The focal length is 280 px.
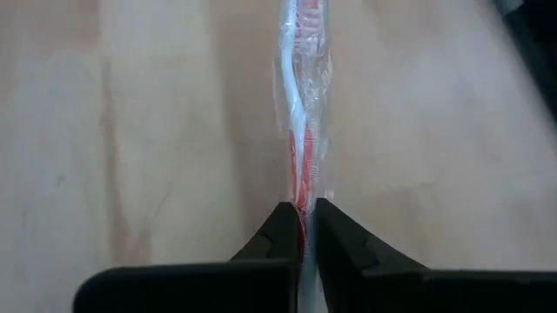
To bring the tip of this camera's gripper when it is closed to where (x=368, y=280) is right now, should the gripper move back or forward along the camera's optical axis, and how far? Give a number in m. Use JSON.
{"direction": "back", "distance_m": 0.056}

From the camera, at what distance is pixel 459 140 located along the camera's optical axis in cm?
14.5

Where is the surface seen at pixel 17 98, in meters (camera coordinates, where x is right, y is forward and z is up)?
(-0.105, 0.111, 0.024)

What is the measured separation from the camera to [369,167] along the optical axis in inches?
5.14

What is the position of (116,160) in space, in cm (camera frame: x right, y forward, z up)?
(-6.5, 11.0, 0.0)

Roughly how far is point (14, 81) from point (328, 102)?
134 mm

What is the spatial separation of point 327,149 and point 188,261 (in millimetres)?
74

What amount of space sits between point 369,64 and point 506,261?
4.57 inches

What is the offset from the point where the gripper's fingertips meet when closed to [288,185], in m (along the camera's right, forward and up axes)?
(-0.007, 0.011, 0.008)

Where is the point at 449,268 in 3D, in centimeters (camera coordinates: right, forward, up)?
(7.4, 12.3, -4.8)

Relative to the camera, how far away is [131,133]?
0.12 m

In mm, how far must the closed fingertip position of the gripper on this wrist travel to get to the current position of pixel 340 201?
21

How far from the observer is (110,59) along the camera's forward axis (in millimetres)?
124

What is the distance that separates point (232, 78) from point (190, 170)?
49mm

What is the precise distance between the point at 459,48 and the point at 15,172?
224 mm

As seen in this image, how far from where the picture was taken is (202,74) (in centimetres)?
13.1

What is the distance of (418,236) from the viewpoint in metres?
0.12

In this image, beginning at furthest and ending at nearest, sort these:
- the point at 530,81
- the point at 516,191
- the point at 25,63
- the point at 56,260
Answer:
the point at 530,81
the point at 516,191
the point at 25,63
the point at 56,260

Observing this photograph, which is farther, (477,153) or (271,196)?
(477,153)

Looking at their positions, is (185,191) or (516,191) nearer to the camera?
(185,191)

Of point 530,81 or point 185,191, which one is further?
point 530,81

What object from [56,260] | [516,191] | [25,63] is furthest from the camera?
[516,191]

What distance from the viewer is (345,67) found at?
14.9 centimetres

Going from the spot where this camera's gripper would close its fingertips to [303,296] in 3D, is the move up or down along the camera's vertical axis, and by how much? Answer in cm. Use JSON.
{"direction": "down", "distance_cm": 3.0}

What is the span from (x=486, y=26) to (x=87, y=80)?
0.737 feet

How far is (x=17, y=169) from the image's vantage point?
0.10 meters

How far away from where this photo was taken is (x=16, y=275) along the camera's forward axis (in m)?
0.09
